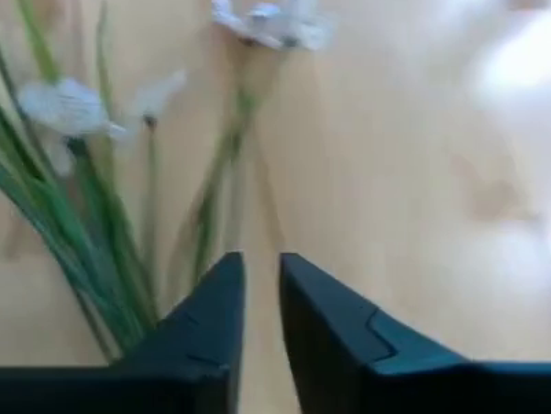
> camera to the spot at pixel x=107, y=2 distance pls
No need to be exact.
160 mm
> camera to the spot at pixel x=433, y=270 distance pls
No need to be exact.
177 mm
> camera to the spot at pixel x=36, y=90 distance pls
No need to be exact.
142 mm
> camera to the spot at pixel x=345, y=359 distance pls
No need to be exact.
66 mm
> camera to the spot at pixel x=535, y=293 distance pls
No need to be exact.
190 mm
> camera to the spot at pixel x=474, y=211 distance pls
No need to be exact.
190 mm
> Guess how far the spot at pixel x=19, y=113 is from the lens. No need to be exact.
138 mm
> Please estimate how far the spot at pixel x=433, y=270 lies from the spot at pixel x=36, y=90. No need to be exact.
158 mm
